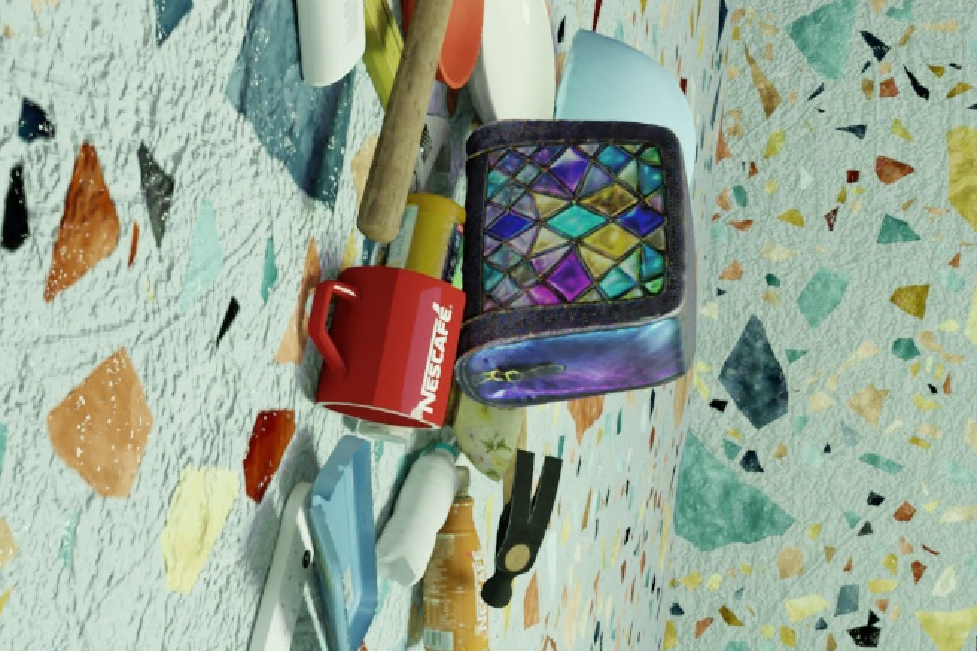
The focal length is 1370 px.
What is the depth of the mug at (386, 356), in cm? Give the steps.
Opposite edges: (386, 266), (386, 424)
True size ≈ 10.9 cm
Size in pixels = 424 - 266 = 158 px
Depth = focal length × true size / size in pixels = 1370 × 10.9 / 158 = 94.5 cm
